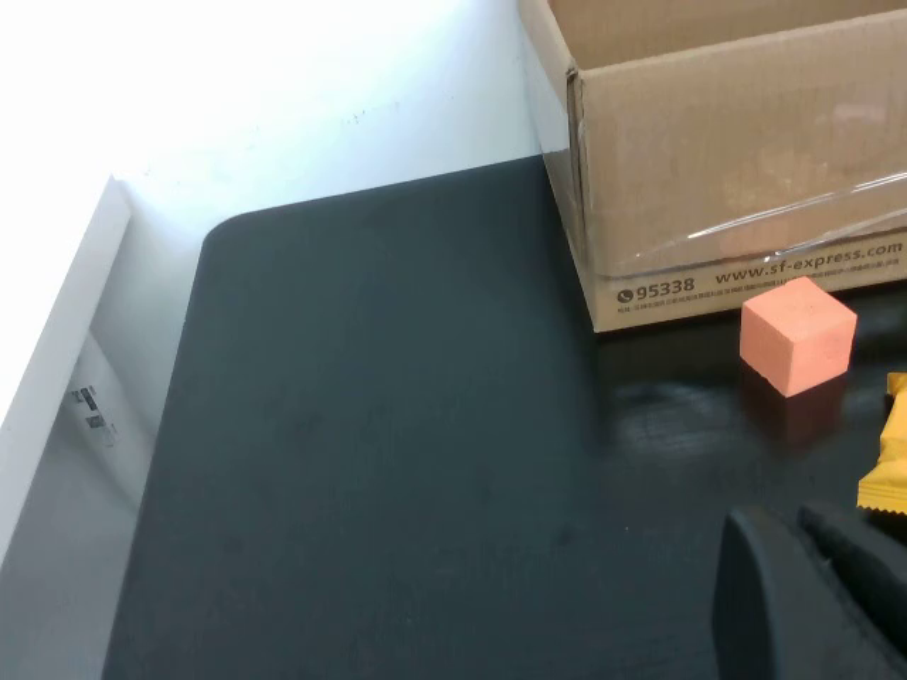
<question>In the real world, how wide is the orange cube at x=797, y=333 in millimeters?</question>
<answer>54 millimetres</answer>
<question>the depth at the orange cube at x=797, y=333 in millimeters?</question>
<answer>397 millimetres</answer>
